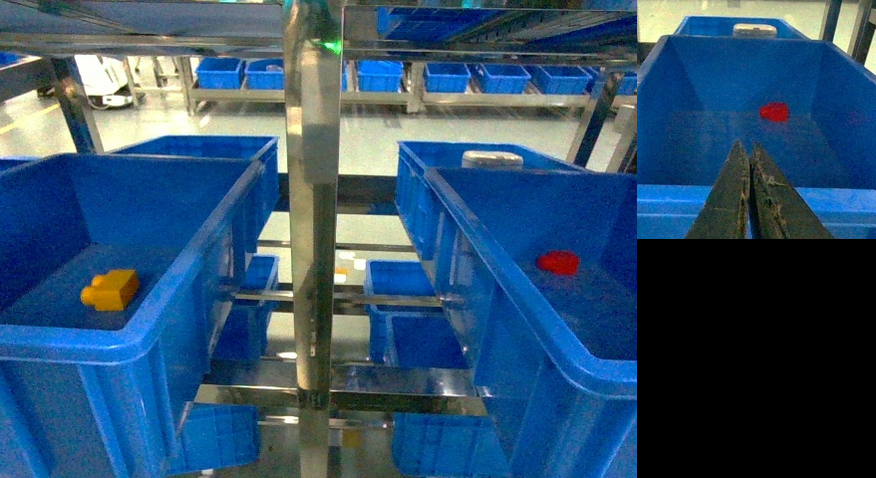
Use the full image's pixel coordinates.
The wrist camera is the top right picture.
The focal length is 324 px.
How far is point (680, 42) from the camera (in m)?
0.681
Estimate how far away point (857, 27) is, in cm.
104.7
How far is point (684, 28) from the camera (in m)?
0.945
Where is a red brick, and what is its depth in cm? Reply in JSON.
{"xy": [775, 111], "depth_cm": 69.7}
